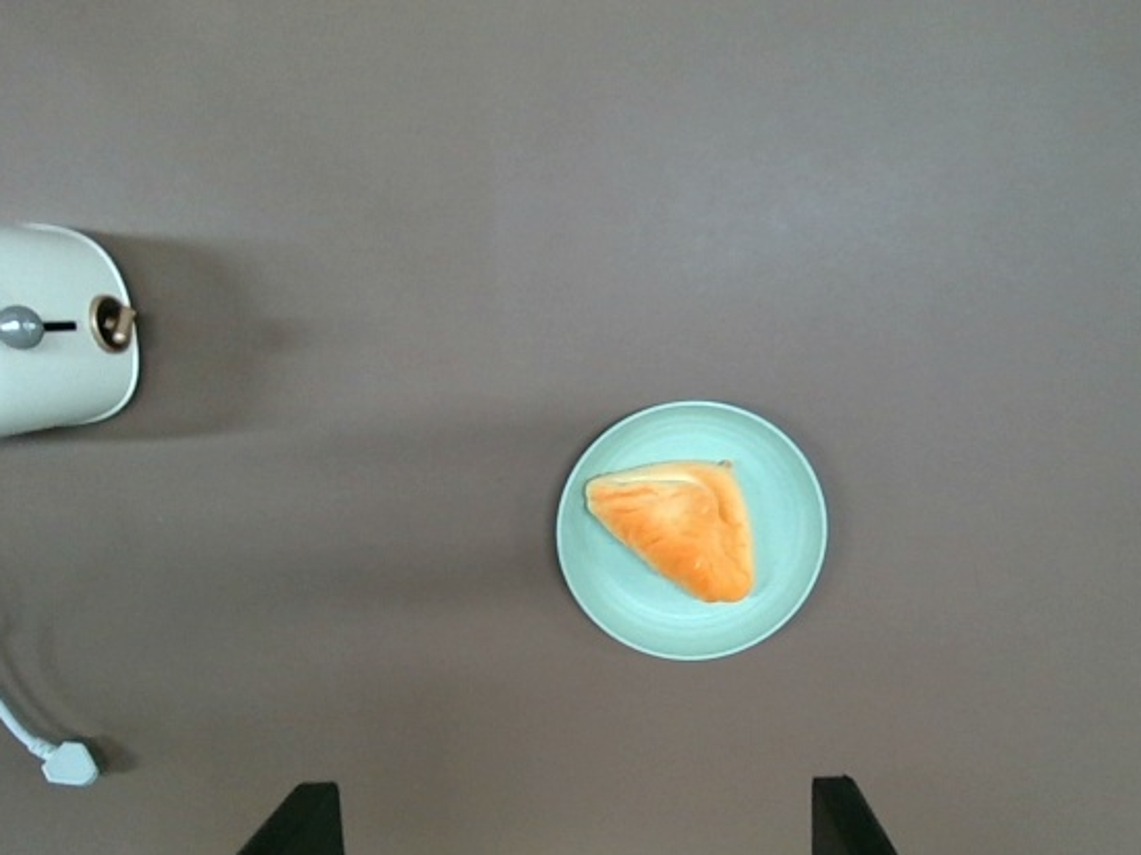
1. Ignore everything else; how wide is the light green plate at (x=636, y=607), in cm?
19.9
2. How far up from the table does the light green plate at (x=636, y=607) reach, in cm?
1.6
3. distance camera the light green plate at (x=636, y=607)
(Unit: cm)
61.6
